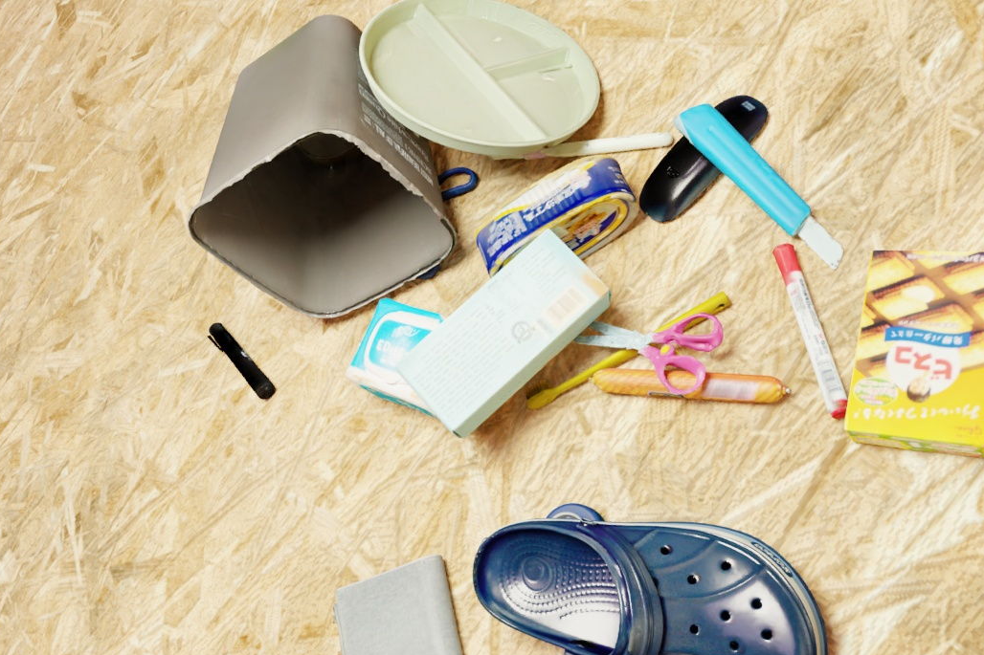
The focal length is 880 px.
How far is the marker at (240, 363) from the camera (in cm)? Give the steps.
Opposite edges: (211, 326), (271, 397)
Physical size across the line of sight ≈ 10.1 cm
Apparent size = sqrt((271 - 211)^2 + (397 - 326)^2) = 93 px
Depth = focal length * physical size / apparent size = 880 * 10.1 / 93 = 95.6 cm
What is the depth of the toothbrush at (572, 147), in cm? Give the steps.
Opposite edges: (492, 158), (672, 138)
Physical size across the line of sight ≈ 17.3 cm
Apparent size = sqrt((672 - 492)^2 + (158 - 138)^2) = 181 px
Depth = focal length * physical size / apparent size = 880 * 17.3 / 181 = 84.1 cm
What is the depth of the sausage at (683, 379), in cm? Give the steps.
Opposite edges: (592, 378), (790, 391)
Physical size across the line of sight ≈ 15.6 cm
Apparent size = sqrt((790 - 592)^2 + (391 - 378)^2) = 198 px
Depth = focal length * physical size / apparent size = 880 * 15.6 / 198 = 69.3 cm
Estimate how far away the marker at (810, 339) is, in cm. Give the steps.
Opposite edges: (780, 244), (843, 418)
Physical size across the line of sight ≈ 13.9 cm
Apparent size = sqrt((843 - 780)^2 + (418 - 244)^2) = 185 px
Depth = focal length * physical size / apparent size = 880 * 13.9 / 185 = 66.1 cm
